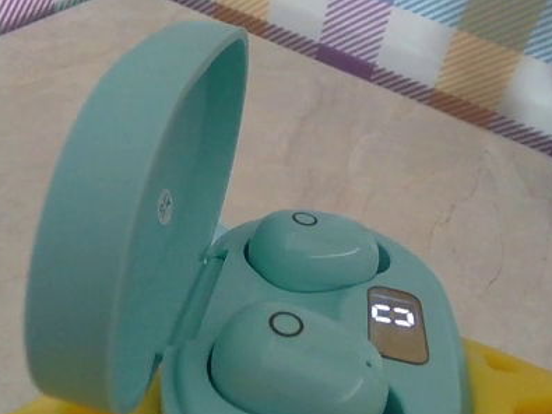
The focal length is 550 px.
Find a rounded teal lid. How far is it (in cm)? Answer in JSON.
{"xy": [137, 188], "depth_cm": 5.1}
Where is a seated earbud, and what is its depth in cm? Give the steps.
Pixel: (305, 251)
Edges: (248, 251), (378, 251)
Size in the image = 378 − 248 = 130 px
Real size ≈ 2.1 cm
Distance = focal length × real size ÷ size in the image = 550 × 2.1 ÷ 130 = 8.9 cm
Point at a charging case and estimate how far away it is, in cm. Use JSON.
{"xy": [141, 293], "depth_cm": 7.0}
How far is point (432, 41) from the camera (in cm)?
72.4
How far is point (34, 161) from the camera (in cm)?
48.1
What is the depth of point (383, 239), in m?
0.098
